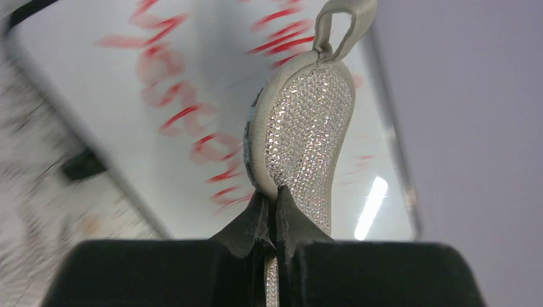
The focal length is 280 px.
Is it the point at <59, 169> or the point at <490, 246> that's farther from the camera? The point at <490, 246> is further away.
What's the depth of the point at <454, 93> in this frame? Round it. Approximately 40 cm.
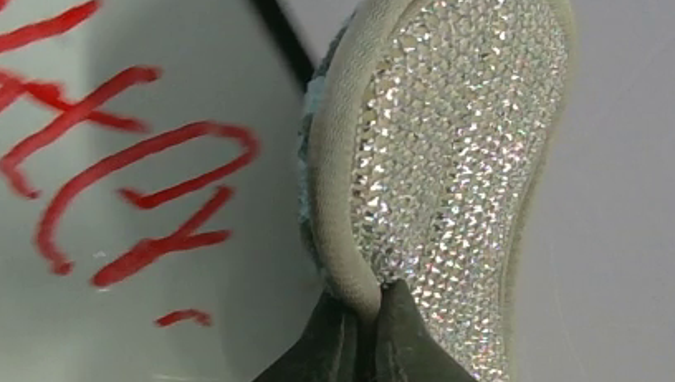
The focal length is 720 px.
Is it the point at <63, 42> or the point at <179, 290> that's farther from the camera? The point at <179, 290> is further away.
What's the depth of the point at <215, 205> in this frame? Round it. Approximately 15 cm.
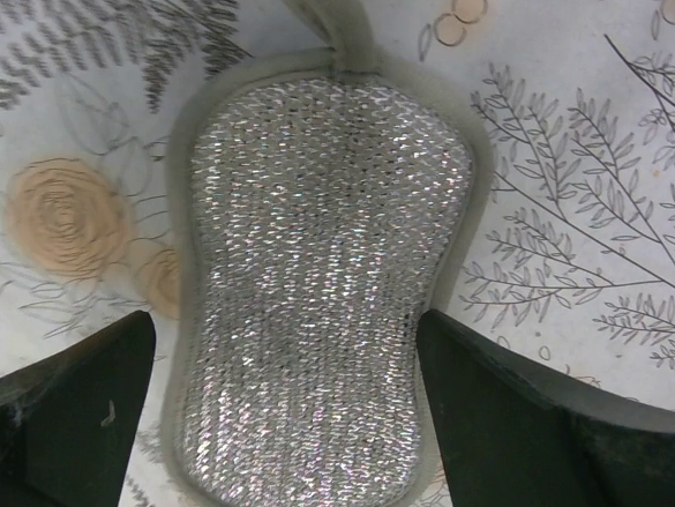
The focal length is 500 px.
Is it the point at <609, 216> or the point at <234, 102> that's farther from the camera? The point at <609, 216> is further away.
What's the depth of the point at <28, 390> in this frame? Round it. Approximately 8 cm.
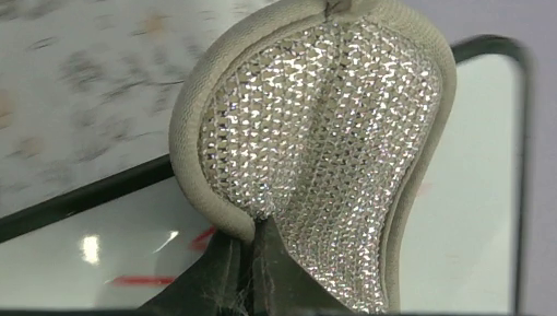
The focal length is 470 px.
Is it the point at <107, 105> or the point at <208, 197> that's farther from the camera? The point at <107, 105> is further away.
What's the depth of the point at <60, 117> in this frame? Round it. Approximately 19 cm.
